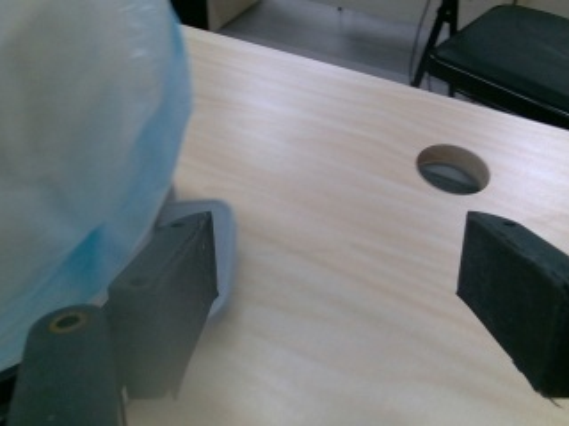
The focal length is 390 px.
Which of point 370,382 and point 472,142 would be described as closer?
point 370,382

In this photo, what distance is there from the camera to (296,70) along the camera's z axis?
1.119 feet

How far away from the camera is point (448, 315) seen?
0.626 feet

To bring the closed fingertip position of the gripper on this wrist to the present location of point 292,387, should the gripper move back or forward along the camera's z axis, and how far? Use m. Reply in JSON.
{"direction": "forward", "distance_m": 0.060}

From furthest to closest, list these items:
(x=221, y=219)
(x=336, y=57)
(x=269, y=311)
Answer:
1. (x=336, y=57)
2. (x=221, y=219)
3. (x=269, y=311)

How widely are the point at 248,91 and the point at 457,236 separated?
0.20 m

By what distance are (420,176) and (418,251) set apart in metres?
0.06

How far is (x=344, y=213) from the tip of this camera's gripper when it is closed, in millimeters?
125

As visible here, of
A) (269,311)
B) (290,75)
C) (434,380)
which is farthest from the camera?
(290,75)

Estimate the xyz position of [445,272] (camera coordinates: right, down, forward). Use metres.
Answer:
(0.088, 0.033, 0.207)

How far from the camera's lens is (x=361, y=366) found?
0.18 meters

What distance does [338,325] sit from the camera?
190 millimetres

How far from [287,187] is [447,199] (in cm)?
10.2

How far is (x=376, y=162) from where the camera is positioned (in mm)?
264

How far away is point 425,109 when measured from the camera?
0.30m

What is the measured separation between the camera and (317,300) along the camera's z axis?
19.9 centimetres

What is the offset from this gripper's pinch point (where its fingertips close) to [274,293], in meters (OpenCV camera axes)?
(-0.020, 0.036, 0.090)

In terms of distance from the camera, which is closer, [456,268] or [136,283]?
[136,283]

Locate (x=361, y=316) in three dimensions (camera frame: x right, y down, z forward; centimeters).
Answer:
(3.9, 5.2, 19.2)

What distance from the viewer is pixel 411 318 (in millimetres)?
191

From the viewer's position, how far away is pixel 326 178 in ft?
0.84

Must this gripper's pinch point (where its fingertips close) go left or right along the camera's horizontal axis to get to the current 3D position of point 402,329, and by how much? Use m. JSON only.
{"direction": "right", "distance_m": 0.043}

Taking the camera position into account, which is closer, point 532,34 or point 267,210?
point 267,210

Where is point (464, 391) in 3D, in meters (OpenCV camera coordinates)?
(0.081, 0.080, 0.168)

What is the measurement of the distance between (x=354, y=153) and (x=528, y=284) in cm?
20.4

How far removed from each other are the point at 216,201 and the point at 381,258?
4.18 inches

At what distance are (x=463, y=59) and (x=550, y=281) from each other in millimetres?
879
